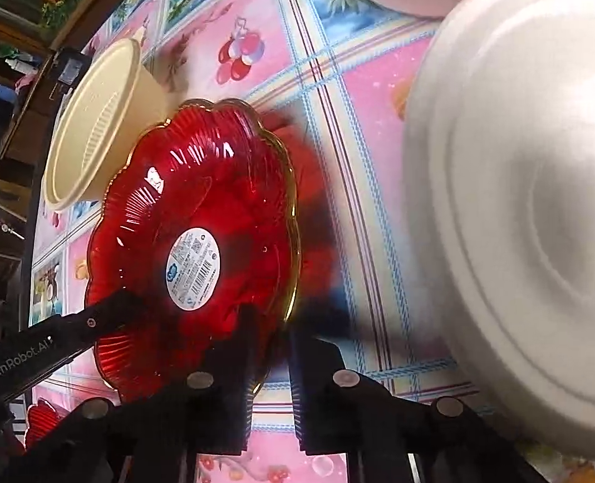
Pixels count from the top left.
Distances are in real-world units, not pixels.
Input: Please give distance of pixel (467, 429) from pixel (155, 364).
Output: 15.8 centimeters
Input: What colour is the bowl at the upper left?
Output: Cream or pale yellow
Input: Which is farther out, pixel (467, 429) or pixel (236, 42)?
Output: pixel (236, 42)
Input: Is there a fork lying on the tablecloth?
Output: No, there is no fork on the tablecloth.
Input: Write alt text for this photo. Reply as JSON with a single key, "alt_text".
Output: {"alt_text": "A robot gripper reaches towards a scalloped dish with a sticker on it, on a table with a patterned cloth."}
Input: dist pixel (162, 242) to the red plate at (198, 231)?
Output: 3.0 centimeters
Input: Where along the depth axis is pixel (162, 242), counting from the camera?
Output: 18.7 centimeters
